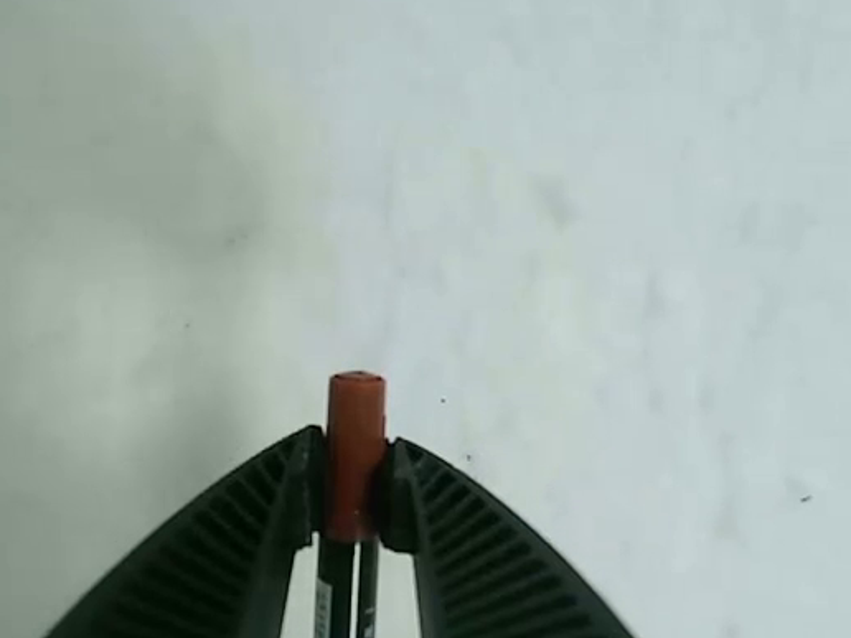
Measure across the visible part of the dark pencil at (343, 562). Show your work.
Real span ≈ 1.1 cm
Edge pixels: (318, 561), (377, 565)
Apparent span = sqrt((377 - 318)^2 + (565 - 561)^2) = 59 px
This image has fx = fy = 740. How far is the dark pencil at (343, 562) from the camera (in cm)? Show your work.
Distance = focal length * real span / apparent span = 740 * 1.1 / 59 = 13.8 cm
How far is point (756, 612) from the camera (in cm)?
20.1
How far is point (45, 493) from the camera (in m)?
0.196
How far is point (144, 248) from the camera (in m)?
0.171
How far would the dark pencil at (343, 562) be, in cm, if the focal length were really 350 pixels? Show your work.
Distance = focal length * real span / apparent span = 350 * 1.1 / 59 = 6.5 cm
